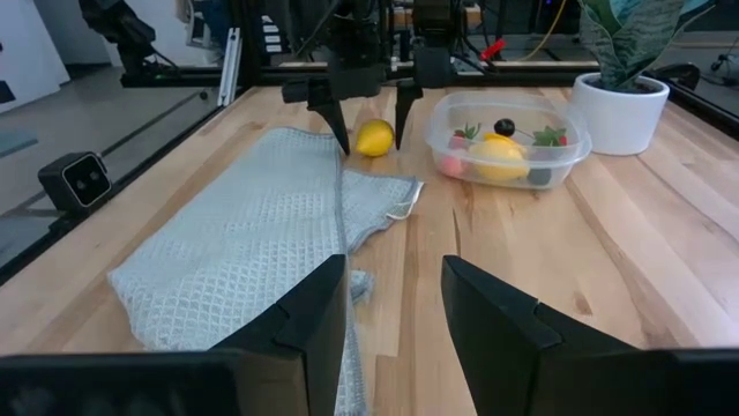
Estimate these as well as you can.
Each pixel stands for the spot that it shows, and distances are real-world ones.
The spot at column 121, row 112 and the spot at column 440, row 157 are 3.464 m apart.
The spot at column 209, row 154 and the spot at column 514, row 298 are 0.475 m apart.
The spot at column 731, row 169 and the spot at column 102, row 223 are 0.656 m apart.
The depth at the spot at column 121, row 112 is 3.055 m.
